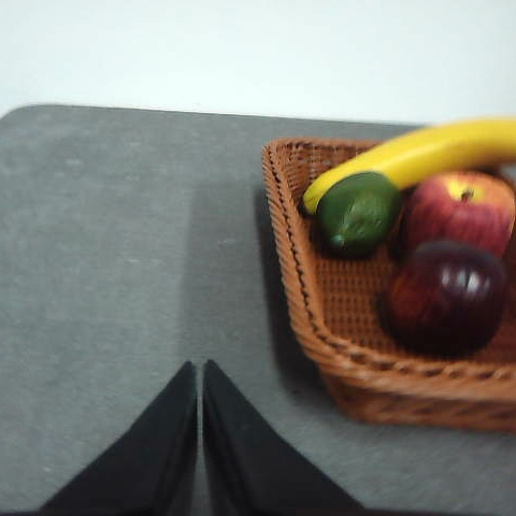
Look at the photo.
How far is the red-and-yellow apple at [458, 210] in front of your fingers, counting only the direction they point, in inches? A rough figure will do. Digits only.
8

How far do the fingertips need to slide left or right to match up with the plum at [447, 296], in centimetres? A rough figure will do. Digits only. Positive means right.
+13

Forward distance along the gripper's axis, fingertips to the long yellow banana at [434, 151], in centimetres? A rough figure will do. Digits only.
29

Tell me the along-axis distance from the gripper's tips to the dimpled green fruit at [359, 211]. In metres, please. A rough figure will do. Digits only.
0.23

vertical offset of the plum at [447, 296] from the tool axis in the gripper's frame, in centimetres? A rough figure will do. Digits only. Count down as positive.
+4

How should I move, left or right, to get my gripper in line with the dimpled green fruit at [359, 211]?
right

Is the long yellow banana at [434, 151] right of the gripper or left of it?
right

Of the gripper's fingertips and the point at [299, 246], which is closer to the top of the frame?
the point at [299, 246]

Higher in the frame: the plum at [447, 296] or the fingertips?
the plum at [447, 296]

